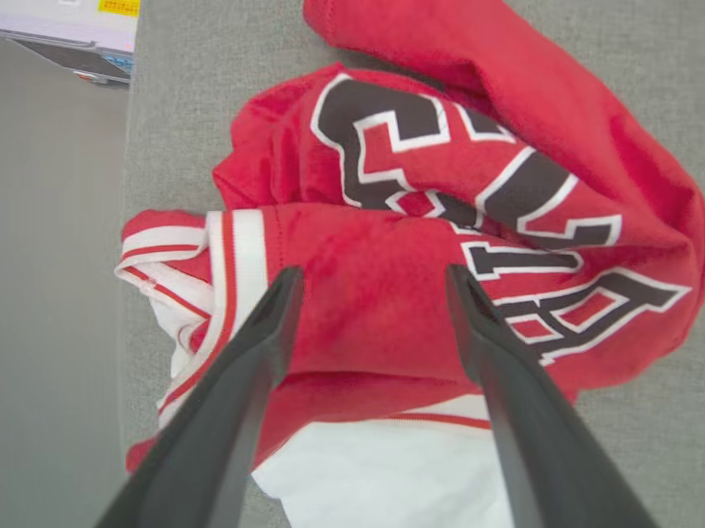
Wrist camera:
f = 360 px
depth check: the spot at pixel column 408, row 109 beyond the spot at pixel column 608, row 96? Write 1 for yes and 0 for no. 0
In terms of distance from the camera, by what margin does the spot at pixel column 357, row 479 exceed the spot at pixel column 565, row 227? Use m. ~0.068 m
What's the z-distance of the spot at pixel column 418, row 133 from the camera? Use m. ~0.105 m
